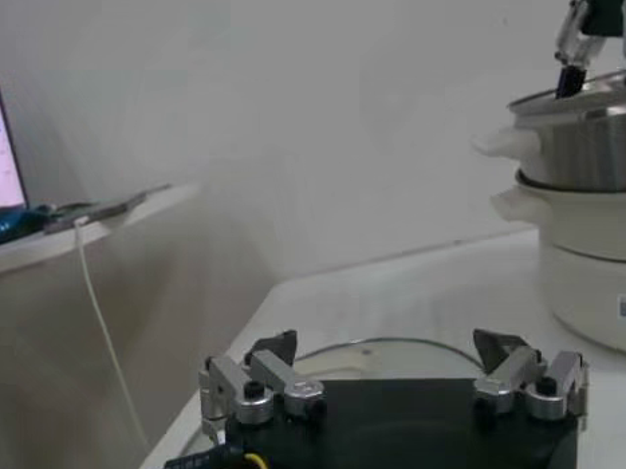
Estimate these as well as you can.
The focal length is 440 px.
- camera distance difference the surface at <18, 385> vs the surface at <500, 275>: 479 mm.
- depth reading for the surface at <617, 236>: 307 mm.
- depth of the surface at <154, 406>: 950 mm.
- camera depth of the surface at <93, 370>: 985 mm.
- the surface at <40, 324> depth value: 977 mm.
